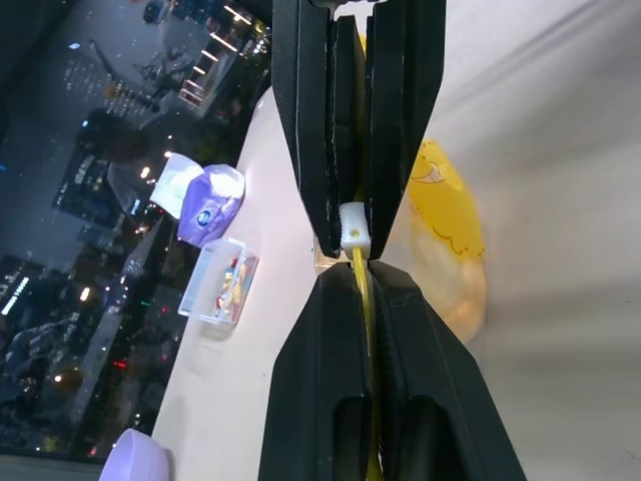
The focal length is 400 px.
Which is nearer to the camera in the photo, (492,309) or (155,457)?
(492,309)

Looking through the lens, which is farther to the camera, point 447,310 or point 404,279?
point 447,310

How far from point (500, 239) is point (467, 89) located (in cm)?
12.4

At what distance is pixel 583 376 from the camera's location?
0.148 m

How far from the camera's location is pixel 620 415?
0.135 metres

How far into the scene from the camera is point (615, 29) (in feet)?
0.645

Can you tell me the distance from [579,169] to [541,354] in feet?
0.286

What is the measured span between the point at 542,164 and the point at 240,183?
47.3 centimetres

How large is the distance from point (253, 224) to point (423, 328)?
46.1 centimetres

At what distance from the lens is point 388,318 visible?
0.070 m

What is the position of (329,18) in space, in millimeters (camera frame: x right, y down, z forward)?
(2, -52, 91)

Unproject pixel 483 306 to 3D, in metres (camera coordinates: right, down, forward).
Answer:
(0.078, 0.030, 0.190)

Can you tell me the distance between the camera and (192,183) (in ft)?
2.017

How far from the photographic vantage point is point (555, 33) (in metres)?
0.227

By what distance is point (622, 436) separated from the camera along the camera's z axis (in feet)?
0.434

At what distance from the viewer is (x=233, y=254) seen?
51.0cm

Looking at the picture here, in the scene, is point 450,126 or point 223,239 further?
point 223,239

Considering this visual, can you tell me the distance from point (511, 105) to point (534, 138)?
0.034 meters

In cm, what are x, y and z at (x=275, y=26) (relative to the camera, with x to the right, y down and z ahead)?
(-1.1, -5.4, 9.7)

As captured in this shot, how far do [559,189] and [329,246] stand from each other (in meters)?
0.143

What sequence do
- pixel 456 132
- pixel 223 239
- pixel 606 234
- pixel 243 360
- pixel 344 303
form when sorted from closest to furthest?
pixel 344 303
pixel 606 234
pixel 456 132
pixel 243 360
pixel 223 239

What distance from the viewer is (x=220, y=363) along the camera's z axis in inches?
16.89

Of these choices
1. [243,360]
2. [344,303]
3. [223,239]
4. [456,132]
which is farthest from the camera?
[223,239]
